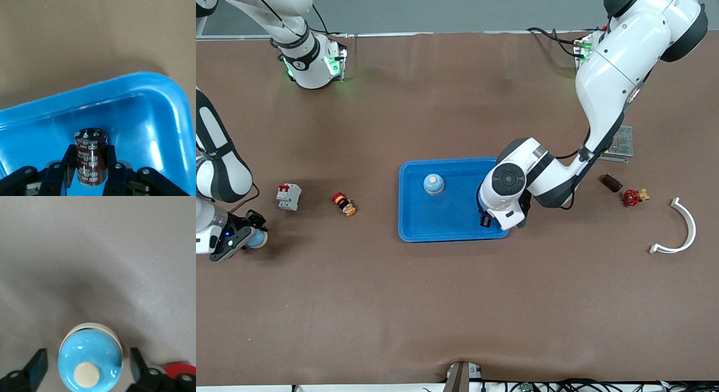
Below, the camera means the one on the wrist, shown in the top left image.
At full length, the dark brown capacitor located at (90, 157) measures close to 50 mm.
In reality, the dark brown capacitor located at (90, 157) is 26 mm wide.
